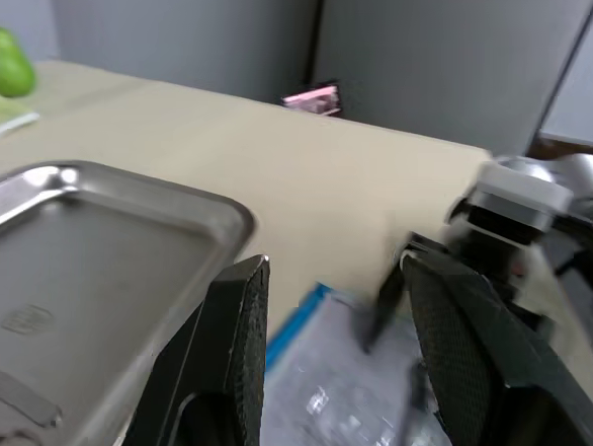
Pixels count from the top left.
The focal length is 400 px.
Depth reading at the spot at pixel (258,403)? Answer in a sentence. Answer: The range from the camera to the spot at pixel (258,403) is 7.2 cm.
Is the spot at pixel (435,279) less than 5 cm out from the lens? Answer: nope
Can you tell me which is farther away, the spot at pixel (27,347) or the spot at pixel (267,278)? Answer in a sentence. Answer: Comparing the spot at pixel (267,278) and the spot at pixel (27,347), the more distant object is the spot at pixel (27,347).
Estimate the camera's range to the spot at pixel (543,225). Answer in a sentence. Answer: Along the camera's viewing axis, the spot at pixel (543,225) is 20.3 cm out.
Which is at a greater distance from the camera, the spot at pixel (523,197) or the spot at pixel (429,349)? Answer in a sentence. Answer: In this photo, of the spot at pixel (523,197) and the spot at pixel (429,349), the more distant one is the spot at pixel (523,197).
